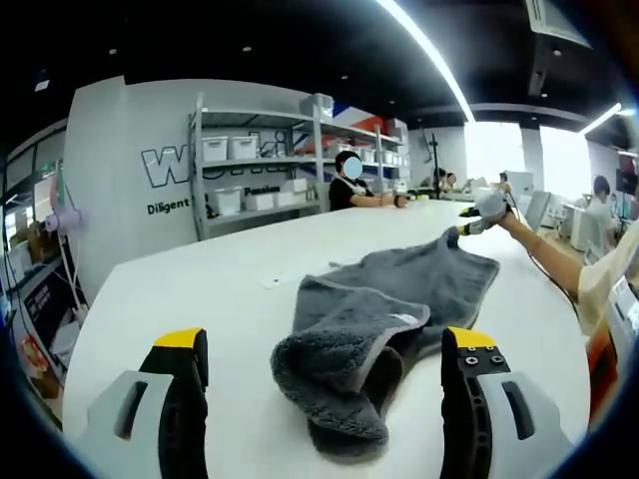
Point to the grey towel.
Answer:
(384, 324)

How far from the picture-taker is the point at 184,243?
214.9 cm

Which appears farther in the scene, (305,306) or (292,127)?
(292,127)

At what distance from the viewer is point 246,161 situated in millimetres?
1950

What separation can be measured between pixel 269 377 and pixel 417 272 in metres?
0.330

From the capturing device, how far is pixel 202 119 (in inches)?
67.95

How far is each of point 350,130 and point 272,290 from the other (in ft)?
10.934

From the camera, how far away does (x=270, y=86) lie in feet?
8.534

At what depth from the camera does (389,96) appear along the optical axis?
360.8 cm

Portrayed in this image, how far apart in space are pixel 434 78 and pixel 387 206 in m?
3.524

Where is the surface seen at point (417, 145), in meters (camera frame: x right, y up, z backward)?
(2.741, 2.723, -5.257)

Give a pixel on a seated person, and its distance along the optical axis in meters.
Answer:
[349, 185], 1.626 meters

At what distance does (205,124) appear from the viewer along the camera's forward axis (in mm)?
1930

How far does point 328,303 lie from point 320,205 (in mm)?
2412

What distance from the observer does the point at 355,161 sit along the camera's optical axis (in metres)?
1.748

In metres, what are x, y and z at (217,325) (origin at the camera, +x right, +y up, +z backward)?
(-0.164, -0.134, -0.281)

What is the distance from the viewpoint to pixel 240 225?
2.626 meters

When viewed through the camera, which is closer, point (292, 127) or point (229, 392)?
point (229, 392)
